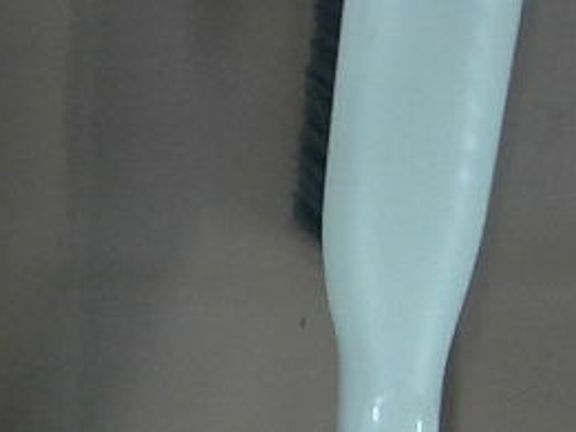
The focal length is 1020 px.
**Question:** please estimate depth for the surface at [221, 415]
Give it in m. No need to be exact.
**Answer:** 0.30

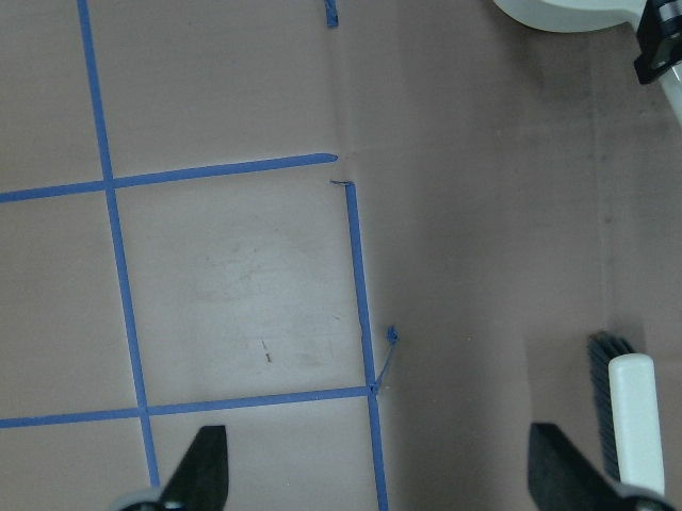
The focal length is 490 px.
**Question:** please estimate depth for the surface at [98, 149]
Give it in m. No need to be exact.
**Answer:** 0.50

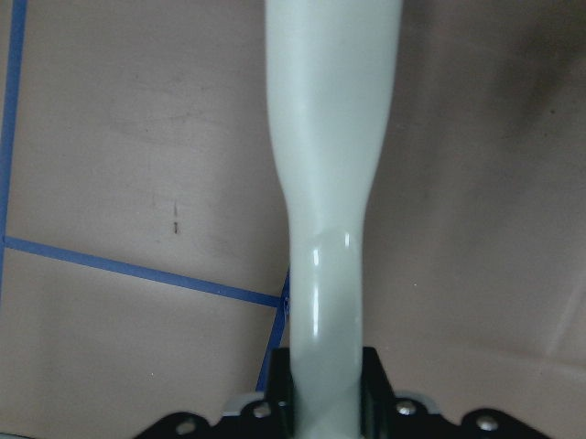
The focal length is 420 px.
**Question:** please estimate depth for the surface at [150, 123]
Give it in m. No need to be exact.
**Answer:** 0.33

